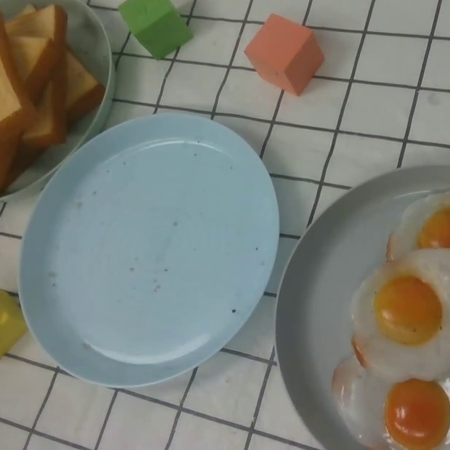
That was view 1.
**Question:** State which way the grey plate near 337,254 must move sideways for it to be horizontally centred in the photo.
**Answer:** left

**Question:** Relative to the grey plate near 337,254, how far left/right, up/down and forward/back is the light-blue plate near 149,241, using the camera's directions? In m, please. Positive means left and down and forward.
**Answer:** 0.129, -0.006, 0.042

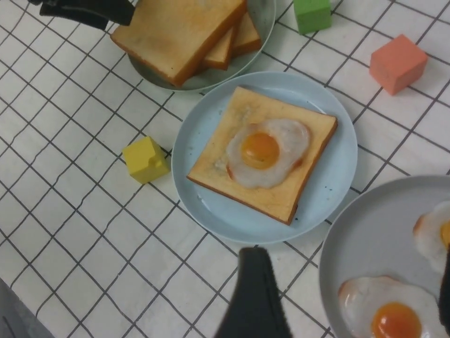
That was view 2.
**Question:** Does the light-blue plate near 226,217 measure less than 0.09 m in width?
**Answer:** Nope.

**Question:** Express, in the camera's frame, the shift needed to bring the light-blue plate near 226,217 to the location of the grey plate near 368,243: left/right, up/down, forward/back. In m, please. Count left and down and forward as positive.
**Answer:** -0.125, 0.019, -0.051

